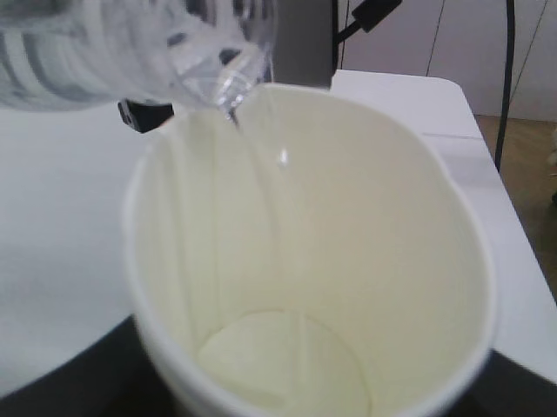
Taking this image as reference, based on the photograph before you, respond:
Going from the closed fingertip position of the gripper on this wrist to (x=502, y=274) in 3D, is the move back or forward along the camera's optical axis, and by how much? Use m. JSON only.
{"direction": "forward", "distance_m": 0.134}

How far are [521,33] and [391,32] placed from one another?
50.3cm

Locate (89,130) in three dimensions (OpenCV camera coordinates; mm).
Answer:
(-170, -57, 387)

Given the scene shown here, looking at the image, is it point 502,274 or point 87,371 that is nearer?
point 87,371

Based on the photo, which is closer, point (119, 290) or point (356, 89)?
point (119, 290)

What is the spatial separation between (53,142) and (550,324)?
0.38m

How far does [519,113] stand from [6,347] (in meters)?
2.12

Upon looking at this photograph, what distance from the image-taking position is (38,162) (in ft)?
1.13

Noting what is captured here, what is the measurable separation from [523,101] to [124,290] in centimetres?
203.9

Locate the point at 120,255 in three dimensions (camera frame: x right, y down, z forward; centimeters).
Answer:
(-9.6, 3.7, 26.2)

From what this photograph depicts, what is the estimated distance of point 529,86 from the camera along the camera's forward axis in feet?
5.99

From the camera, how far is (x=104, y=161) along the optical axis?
0.35 meters

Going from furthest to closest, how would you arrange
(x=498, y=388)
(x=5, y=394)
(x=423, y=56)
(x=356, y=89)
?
(x=423, y=56) > (x=356, y=89) > (x=5, y=394) > (x=498, y=388)

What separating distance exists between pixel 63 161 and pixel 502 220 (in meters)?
0.33

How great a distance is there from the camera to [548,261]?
4.146 feet

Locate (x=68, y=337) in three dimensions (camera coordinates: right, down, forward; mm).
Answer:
(-104, 71, 215)

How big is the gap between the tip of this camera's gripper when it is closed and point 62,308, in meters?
0.16

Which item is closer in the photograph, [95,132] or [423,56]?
[95,132]

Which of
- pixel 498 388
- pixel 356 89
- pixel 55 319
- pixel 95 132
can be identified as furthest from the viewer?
pixel 356 89

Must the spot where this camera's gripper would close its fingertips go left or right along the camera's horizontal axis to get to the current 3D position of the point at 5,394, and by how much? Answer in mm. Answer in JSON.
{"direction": "left", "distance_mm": 122}

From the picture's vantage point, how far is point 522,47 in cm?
173.6

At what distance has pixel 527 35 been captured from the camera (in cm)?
170.5

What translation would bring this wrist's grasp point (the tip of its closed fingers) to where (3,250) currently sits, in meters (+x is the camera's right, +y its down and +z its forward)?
(-0.170, 0.003, 0.143)

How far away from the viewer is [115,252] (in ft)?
0.87

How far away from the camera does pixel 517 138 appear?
184.2 centimetres

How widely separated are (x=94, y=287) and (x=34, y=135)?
0.20 meters

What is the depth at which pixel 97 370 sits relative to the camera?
74mm
